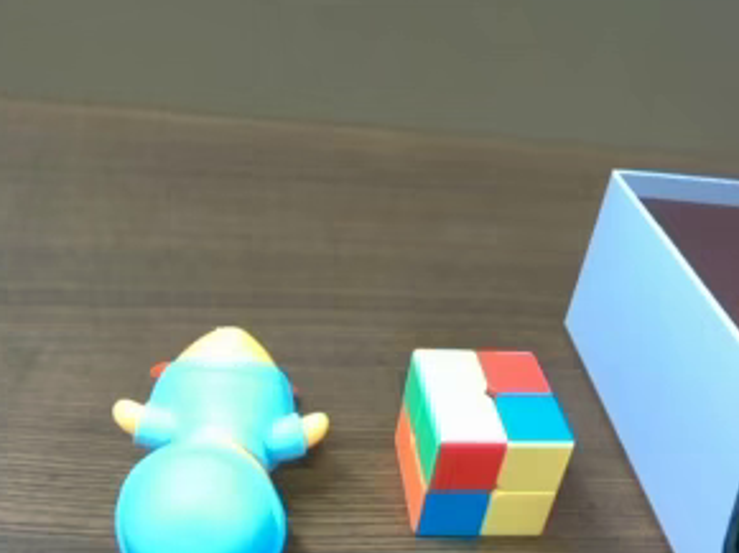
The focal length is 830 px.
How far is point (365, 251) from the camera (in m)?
0.475
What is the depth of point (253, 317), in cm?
40.8
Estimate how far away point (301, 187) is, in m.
0.533
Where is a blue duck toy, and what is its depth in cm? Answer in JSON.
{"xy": [200, 523], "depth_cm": 24.7}
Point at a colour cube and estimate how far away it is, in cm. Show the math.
Pixel: (482, 434)
Endpoints: (484, 352), (484, 533)
Apparent size = 533 - 352 = 181 px
Actual size ≈ 6.6 cm
Distance from the camera = focal length × actual size / apparent size = 830 × 6.6 / 181 = 30.3 cm
